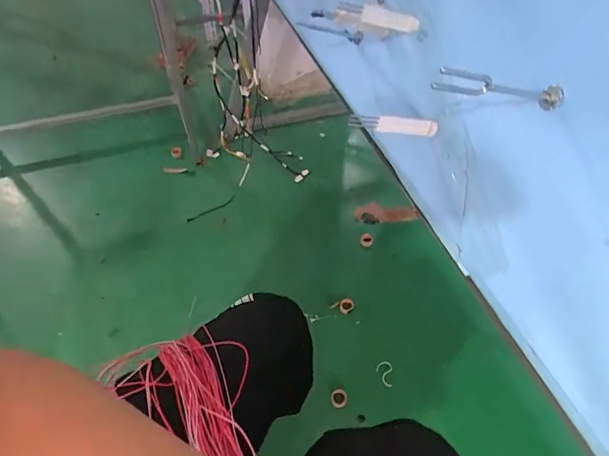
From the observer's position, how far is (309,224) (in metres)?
1.419

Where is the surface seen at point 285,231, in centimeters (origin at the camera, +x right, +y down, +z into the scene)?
(-6.5, 1.4, 141.8)

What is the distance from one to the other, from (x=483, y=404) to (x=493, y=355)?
12.8cm

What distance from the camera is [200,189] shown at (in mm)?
1443

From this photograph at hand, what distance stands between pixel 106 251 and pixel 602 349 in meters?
1.354

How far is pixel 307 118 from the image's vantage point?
1.723 m

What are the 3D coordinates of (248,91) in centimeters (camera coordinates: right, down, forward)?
(-18.1, -44.1, 131.1)

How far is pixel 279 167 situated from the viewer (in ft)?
4.879

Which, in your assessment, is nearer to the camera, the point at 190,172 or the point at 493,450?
the point at 493,450

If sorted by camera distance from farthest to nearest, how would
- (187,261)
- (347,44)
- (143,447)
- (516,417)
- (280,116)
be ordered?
(280,116)
(187,261)
(516,417)
(347,44)
(143,447)

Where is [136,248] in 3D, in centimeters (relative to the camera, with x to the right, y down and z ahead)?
(-56.3, 7.0, 136.4)

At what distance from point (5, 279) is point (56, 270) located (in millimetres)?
188

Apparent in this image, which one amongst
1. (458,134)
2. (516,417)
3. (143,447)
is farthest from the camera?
(516,417)

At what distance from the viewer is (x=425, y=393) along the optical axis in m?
1.110

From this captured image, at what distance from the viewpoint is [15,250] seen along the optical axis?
1435 millimetres

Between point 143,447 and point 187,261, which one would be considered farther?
point 187,261

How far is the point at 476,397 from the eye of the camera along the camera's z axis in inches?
41.73

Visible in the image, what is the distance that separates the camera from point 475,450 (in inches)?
40.45

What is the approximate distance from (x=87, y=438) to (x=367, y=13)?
59.4cm

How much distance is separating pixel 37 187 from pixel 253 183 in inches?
29.45

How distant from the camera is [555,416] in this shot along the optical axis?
97.4 cm

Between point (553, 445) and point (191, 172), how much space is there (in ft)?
4.389

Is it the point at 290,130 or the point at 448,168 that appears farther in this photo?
the point at 290,130
